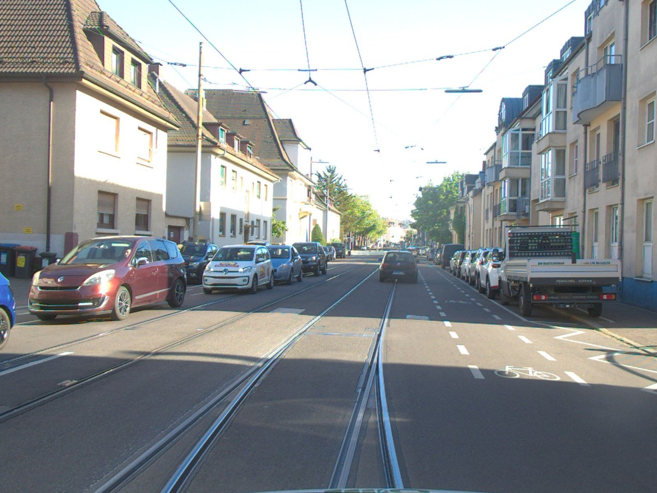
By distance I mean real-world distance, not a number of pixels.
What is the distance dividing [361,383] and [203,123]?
128ft

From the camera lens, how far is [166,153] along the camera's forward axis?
1275 inches

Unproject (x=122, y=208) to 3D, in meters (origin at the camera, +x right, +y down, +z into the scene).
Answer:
(-8.46, -1.48, 27.46)

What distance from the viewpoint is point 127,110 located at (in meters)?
27.6

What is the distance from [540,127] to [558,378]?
2914 centimetres

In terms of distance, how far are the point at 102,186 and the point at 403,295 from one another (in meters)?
12.4

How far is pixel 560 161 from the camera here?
1125 inches

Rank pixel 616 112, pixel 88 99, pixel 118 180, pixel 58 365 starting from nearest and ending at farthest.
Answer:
pixel 58 365, pixel 616 112, pixel 88 99, pixel 118 180

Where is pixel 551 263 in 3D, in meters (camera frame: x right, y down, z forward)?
(5.18, 0.37, 15.29)

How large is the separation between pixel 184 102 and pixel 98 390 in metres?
41.5

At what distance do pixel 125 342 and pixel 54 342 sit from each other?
1.09 m

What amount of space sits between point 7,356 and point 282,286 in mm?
15313

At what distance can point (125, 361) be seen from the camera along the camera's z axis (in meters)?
8.58

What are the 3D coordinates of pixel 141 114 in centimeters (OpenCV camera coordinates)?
(-812, -545, 2889)

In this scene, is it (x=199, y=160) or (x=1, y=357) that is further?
(x=199, y=160)

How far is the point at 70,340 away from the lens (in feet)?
33.5

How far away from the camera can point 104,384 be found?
711 centimetres

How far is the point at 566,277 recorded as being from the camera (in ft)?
50.1

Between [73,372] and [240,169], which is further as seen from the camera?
[240,169]

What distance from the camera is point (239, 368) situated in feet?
27.4

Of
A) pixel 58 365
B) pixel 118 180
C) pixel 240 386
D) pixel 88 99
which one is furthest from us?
pixel 118 180

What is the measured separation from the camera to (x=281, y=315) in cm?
1443

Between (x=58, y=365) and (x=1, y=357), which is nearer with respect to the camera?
(x=58, y=365)
